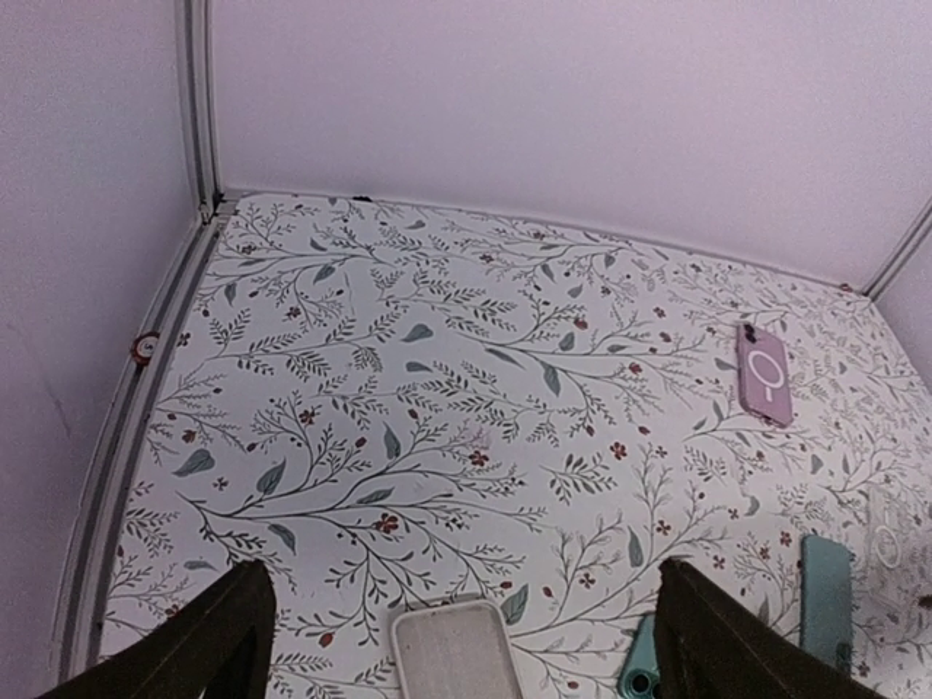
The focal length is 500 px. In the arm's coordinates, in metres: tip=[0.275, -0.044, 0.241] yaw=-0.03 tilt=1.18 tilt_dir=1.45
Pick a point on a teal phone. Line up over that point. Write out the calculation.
Teal phone: pixel (638, 680)
Going straight down, the gripper lands at: (384, 667)
Error right in the picture ≈ 0.176 m
Error up in the picture ≈ -0.017 m
Picture right, in the arm's axes = (cos(yaw), sin(yaw)) = (cos(-0.03), sin(-0.03)) = (1.000, -0.030)
Picture up, in the arm's axes = (-sin(yaw), cos(yaw)) = (0.030, 1.000)
Move = error right × picture right + error up × picture up = 0.176 × (1.000, -0.030) + (-0.017) × (0.030, 1.000) = (0.175, -0.022) m
Goal = tip + move = (0.275, -0.044) + (0.175, -0.022) = (0.450, -0.066) m
Length of the move = √(0.175² + (-0.022)²) = 0.176 m
Lined up before moving (within 0.02 m)? 0.176 ≥ 0.02, so no
